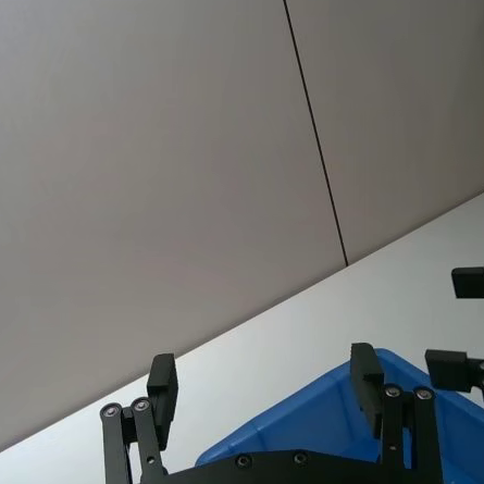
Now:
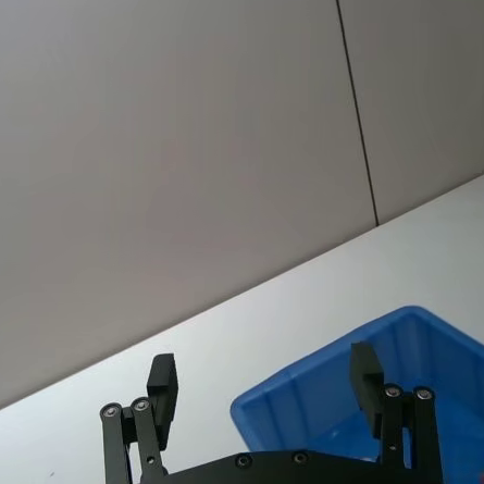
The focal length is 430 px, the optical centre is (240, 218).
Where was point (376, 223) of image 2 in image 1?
[346, 263]
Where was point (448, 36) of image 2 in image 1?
[404, 83]
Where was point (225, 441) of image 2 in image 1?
out of view
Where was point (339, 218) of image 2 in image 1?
[308, 259]
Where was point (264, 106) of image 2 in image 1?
[230, 151]
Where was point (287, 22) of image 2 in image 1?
[250, 71]
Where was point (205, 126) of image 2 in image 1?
[171, 172]
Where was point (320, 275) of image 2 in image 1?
[290, 318]
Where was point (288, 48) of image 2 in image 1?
[252, 96]
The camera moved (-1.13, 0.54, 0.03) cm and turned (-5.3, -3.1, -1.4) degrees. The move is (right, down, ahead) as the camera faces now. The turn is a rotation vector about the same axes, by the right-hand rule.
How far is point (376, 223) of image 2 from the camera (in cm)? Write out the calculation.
Same point in image 1: (346, 263)
Lens distortion: small
Corrected for the turn = (346, 263) rotated by (5.3, 3.1, 1.4) degrees = (370, 226)
Parallax in x = 370 - 376 = -6 px, too small to triangulate
Depth ≈ 64.9 cm
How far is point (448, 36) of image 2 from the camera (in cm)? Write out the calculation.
Same point in image 1: (404, 83)
Lens distortion: small
Corrected for the turn = (404, 83) rotated by (5.3, 3.1, 1.4) degrees = (441, 39)
Parallax in x = 441 - 448 = -7 px, too small to triangulate
Depth ≈ 60.8 cm
